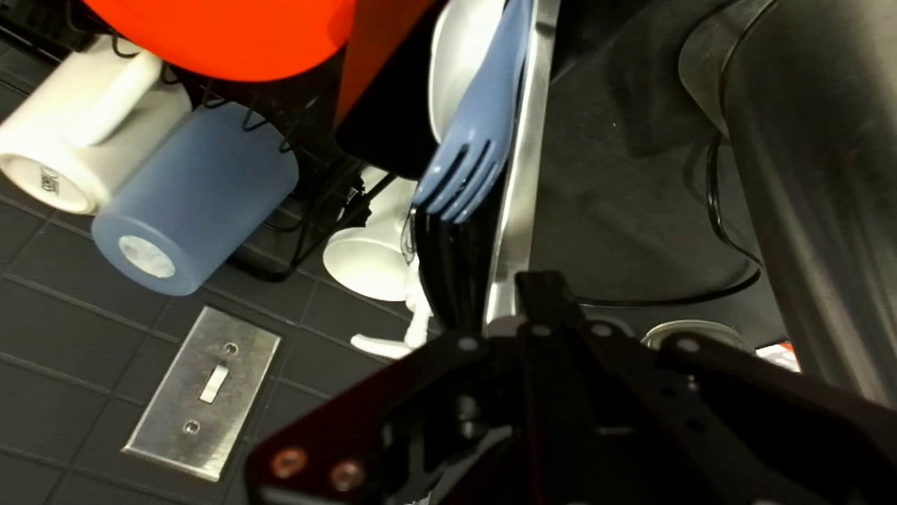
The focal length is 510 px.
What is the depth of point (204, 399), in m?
0.374
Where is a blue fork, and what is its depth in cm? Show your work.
Location: (468, 160)
Opposite edges: (440, 217), (527, 42)
Size in pixels = sqrt((527 - 440)^2 + (217 - 42)^2) = 195 px
Actual size: about 6.8 cm
Distance from the camera = focal length * actual size / size in pixels = 510 * 6.8 / 195 = 17.8 cm
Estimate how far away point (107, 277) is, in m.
0.377
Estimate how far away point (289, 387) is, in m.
0.408
